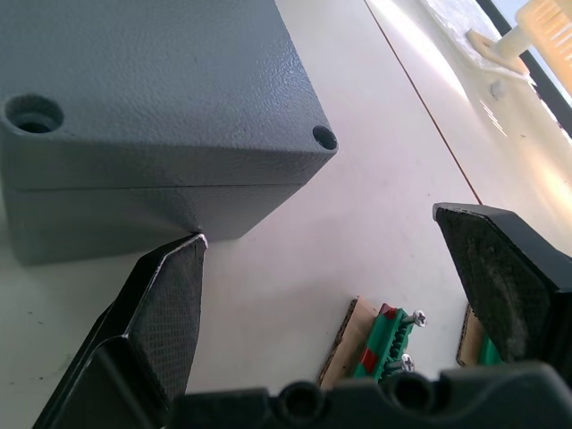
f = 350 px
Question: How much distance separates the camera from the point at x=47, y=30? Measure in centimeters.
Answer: 6.0 cm

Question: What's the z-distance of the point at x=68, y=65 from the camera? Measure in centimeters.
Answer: 5.9 cm

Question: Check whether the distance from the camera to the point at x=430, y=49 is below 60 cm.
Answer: yes

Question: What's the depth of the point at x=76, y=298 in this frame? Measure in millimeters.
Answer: 89 mm

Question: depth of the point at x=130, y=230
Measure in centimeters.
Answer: 8.5 cm

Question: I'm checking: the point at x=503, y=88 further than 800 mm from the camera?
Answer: no

